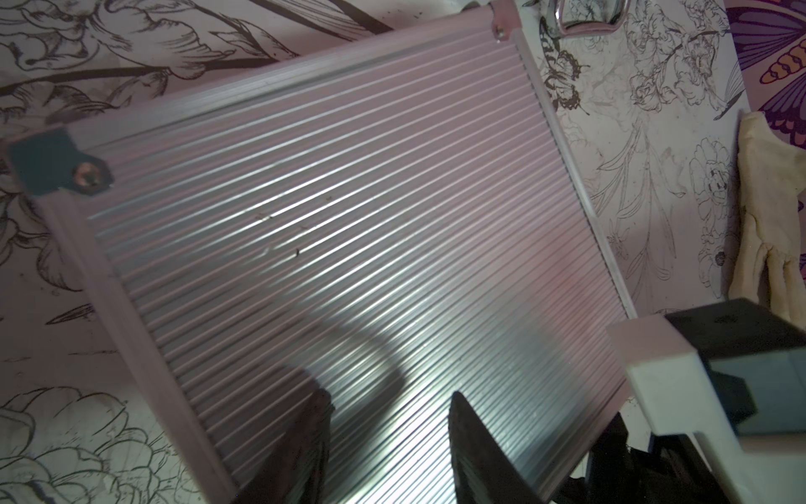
Question: How far is the chrome handle in front of your fingers, counting only the gripper's forward direction?
Answer: 235 mm.

Question: left/right distance from the fingertips to the chrome handle
Answer: Right: 166 mm.

Question: Tool frame: the chrome handle's up/down offset from the tool axis?
Answer: Up: 136 mm.

